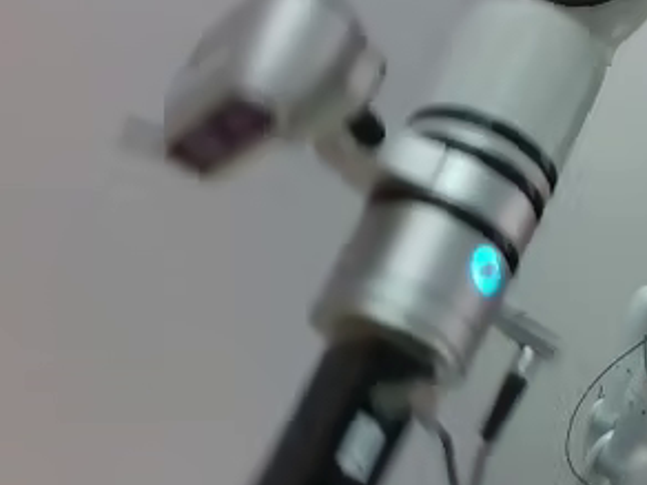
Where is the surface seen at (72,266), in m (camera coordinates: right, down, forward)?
(-0.141, 0.014, 0.777)

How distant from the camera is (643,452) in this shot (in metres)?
1.80

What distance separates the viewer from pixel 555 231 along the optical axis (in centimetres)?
251.5

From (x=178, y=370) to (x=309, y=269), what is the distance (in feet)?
0.31

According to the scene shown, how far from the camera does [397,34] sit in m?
0.76

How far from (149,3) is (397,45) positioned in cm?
13.9

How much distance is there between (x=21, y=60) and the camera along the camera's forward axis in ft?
2.55

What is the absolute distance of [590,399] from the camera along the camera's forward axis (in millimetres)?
2012

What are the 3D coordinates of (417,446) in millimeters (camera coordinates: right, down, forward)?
(53, 116, 761)

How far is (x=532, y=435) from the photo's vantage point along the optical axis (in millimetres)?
2538

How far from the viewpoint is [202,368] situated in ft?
2.53

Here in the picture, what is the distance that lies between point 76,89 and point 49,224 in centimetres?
7.7

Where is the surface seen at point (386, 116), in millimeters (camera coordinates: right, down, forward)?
(35, -71, 757)

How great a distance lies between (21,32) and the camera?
0.78m

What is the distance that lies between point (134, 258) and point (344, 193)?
0.12 metres

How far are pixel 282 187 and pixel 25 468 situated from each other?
0.22 meters

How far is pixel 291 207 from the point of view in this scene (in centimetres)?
76.3

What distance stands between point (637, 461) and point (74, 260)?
1200 mm
